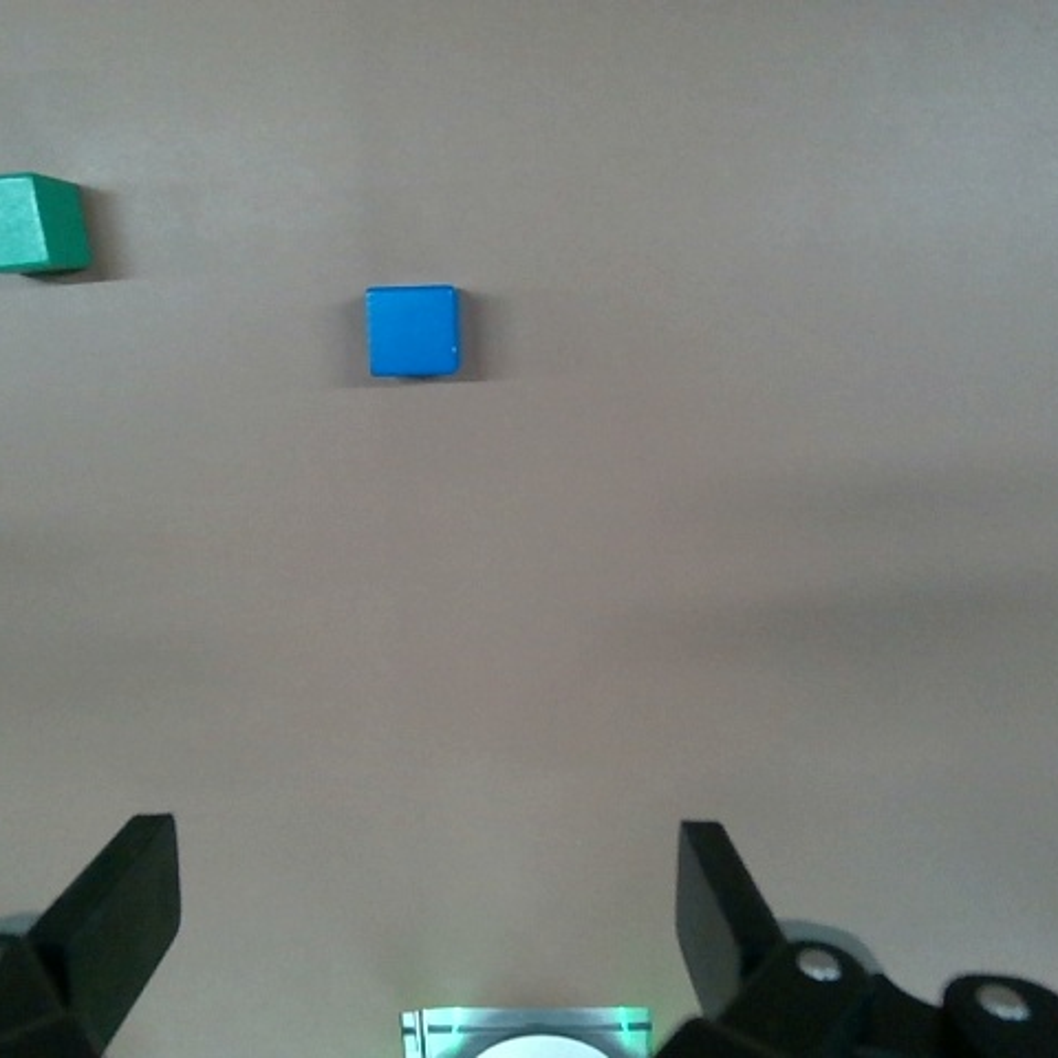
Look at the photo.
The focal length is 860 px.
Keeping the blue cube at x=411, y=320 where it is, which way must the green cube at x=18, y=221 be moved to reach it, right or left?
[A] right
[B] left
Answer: [A] right
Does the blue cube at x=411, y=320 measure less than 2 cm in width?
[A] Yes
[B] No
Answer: [B] No
